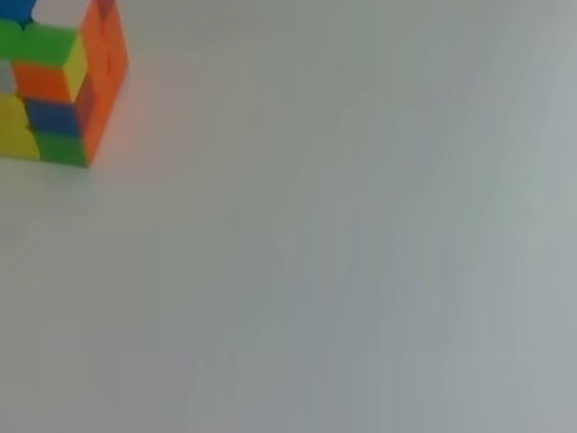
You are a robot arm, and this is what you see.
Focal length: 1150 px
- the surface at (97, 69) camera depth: 14.2 in.
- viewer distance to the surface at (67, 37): 13.3 in.
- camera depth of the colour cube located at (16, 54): 13.1 in.
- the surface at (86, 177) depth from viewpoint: 14.4 in.
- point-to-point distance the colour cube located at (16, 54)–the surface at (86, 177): 1.9 in.
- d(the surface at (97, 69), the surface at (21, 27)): 1.1 in.
